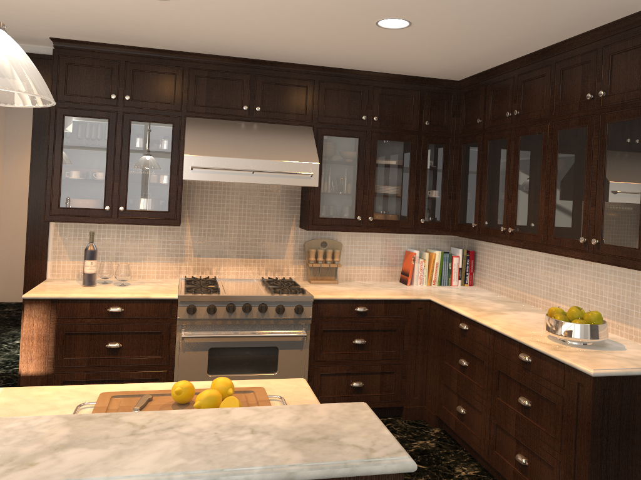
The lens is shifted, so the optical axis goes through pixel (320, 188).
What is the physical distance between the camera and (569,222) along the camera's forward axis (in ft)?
10.2

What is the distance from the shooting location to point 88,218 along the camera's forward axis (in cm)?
382

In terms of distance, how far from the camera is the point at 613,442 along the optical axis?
2479mm

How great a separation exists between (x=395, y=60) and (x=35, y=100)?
114 inches

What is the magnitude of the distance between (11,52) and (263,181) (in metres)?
2.66

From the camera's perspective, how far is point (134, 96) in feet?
12.8

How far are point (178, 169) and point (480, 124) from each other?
7.37 feet

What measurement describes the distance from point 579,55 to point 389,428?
108 inches

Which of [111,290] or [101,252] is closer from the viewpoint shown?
[111,290]

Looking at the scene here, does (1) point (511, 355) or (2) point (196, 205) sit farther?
(2) point (196, 205)

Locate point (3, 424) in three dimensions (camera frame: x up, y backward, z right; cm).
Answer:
(-52, -121, -69)

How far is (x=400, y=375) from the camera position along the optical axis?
4.04 meters

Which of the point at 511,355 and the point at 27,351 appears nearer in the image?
the point at 511,355

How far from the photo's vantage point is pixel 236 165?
3.76m

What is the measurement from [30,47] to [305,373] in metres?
3.06

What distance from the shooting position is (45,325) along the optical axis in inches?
137

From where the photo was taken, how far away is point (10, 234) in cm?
718

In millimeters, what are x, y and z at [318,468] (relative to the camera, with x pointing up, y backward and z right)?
(-558, -1098, -3)

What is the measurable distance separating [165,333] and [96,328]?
43cm

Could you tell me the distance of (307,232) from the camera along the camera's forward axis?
14.7 ft

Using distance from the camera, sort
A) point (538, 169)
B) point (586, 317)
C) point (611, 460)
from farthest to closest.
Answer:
point (538, 169)
point (586, 317)
point (611, 460)

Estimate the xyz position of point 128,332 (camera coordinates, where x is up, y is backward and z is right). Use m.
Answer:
(-0.94, -3.60, -1.25)

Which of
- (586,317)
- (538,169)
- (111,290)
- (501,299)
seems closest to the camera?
(586,317)
